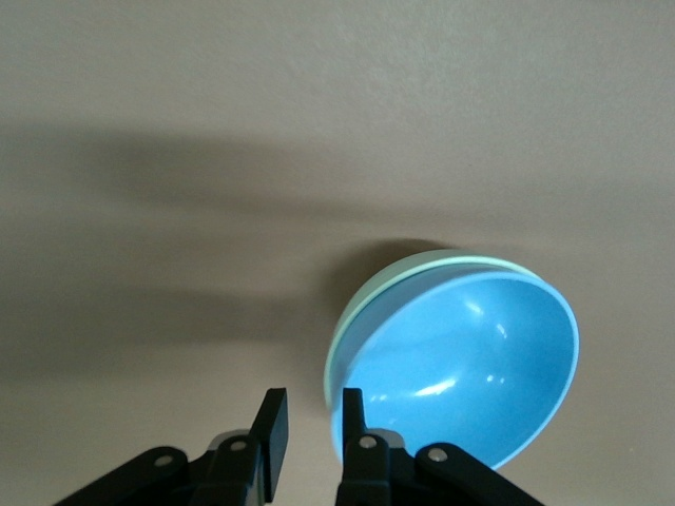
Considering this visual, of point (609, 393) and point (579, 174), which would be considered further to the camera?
point (609, 393)

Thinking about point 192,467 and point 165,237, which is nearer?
point 192,467

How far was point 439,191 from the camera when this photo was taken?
238 millimetres

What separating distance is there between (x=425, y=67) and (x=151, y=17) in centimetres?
13.6

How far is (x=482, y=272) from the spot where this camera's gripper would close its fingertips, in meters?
0.100

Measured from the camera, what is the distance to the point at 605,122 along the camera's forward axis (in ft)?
0.780

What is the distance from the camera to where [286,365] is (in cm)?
26.4

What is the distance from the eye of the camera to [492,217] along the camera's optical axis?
248 mm

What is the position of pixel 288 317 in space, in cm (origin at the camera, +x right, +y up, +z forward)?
(-3.2, -3.7, 25.3)

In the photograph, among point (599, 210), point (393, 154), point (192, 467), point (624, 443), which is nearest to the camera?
point (192, 467)

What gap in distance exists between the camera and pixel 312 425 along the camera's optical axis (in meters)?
0.283

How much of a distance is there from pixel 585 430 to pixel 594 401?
2.9 cm

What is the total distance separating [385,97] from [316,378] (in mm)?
179

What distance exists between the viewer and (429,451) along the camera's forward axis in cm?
11.1

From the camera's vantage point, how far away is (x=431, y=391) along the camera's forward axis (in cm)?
25.0

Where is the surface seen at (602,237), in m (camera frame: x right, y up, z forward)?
(0.170, 0.013, 0.264)

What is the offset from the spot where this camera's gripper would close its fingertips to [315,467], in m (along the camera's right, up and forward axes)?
(-0.008, -0.091, 0.133)

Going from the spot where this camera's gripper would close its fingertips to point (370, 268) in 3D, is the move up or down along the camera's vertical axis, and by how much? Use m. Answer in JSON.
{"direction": "up", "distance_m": 0.056}

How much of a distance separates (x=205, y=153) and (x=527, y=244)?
0.200m

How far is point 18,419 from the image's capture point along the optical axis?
252mm

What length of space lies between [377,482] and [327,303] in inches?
6.37

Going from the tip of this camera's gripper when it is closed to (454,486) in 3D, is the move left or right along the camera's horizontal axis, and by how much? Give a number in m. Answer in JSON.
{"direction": "right", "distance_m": 0.037}

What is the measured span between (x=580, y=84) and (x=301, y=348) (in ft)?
0.741

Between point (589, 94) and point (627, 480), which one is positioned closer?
point (589, 94)

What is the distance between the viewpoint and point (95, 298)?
23.2 centimetres

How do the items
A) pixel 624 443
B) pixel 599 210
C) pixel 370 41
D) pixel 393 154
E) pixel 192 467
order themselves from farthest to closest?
pixel 624 443 > pixel 599 210 > pixel 393 154 > pixel 370 41 > pixel 192 467

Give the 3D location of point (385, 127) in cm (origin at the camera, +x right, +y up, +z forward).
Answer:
(2.4, 7.1, 22.1)
